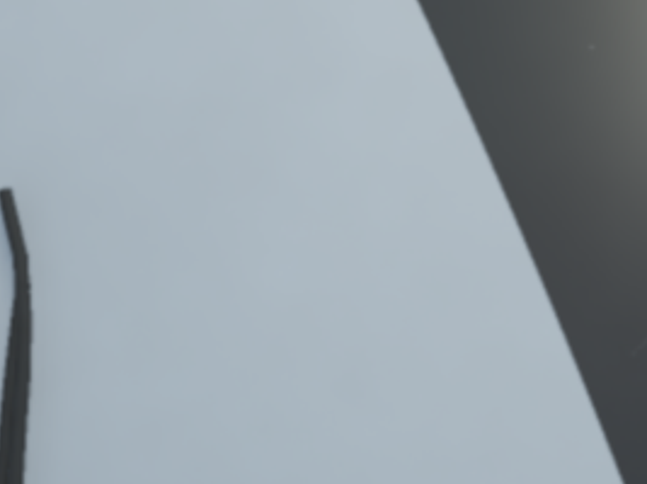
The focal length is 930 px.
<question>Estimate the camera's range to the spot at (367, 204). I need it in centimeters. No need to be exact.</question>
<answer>21 centimeters</answer>
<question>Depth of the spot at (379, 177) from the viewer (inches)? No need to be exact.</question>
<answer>8 inches</answer>
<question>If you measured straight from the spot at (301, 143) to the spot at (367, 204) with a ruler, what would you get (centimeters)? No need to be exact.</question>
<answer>2 centimeters</answer>
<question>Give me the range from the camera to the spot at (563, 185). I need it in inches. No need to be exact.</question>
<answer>8 inches</answer>
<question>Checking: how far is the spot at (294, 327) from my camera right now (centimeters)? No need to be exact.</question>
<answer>21 centimeters</answer>
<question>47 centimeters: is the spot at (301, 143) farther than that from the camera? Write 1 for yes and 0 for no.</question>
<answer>0</answer>
